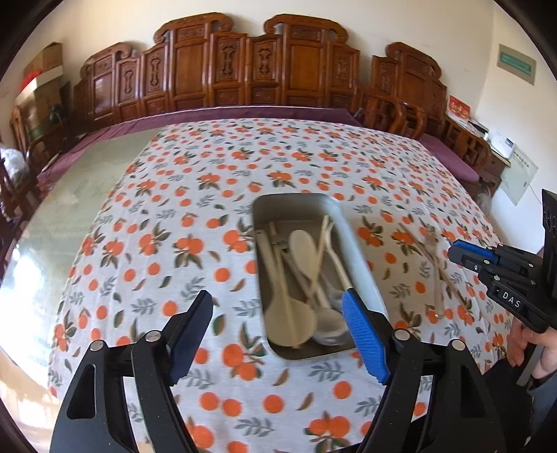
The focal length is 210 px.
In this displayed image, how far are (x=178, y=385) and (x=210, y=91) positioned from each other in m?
1.39

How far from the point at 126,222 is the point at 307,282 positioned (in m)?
0.32

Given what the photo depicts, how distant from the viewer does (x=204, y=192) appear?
367 mm

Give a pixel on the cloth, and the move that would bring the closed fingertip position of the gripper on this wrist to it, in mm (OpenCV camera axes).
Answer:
[195, 194], offset (-149, -112, 231)

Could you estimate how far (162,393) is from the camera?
1.78 inches

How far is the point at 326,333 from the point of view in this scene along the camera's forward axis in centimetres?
21.6

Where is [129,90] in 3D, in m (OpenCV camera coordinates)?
(-1.003, -0.985, 0.919)

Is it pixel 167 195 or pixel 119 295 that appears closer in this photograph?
pixel 119 295

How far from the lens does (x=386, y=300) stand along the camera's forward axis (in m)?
0.25

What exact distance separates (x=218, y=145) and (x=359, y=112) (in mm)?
974

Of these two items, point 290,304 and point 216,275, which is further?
point 216,275

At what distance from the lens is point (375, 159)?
1.676 feet

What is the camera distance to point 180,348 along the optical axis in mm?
72

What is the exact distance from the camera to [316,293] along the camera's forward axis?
25.0cm

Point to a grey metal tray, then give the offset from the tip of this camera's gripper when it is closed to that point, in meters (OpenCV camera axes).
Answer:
(351,240), offset (0.090, -0.031, 0.123)

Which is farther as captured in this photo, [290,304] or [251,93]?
[251,93]

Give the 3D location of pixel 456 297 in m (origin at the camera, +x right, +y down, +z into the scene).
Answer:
(0.295, 0.099, 0.252)

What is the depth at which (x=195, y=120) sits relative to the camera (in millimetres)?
922

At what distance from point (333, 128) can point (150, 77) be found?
1.24 m

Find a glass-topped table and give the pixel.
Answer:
[76,194]
